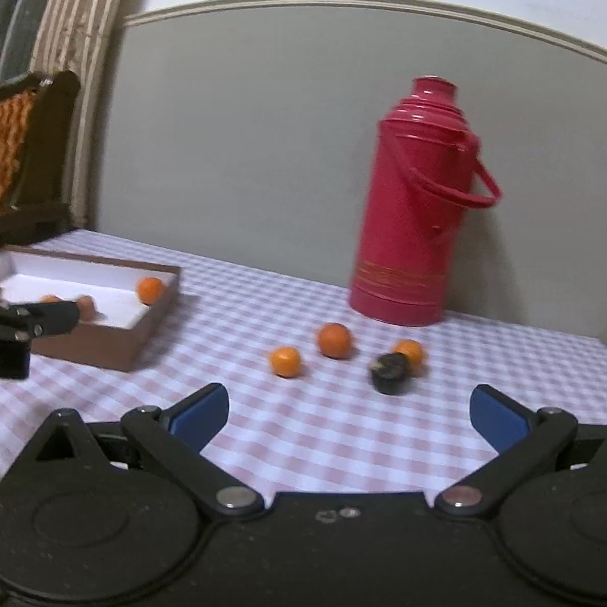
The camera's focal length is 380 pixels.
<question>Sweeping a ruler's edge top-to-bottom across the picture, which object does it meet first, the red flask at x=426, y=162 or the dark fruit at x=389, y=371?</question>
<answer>The red flask.</answer>
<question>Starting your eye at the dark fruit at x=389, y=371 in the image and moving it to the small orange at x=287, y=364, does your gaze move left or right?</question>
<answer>Left.</answer>
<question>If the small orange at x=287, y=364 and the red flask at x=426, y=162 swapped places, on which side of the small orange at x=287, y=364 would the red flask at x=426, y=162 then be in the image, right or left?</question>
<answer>Left.</answer>
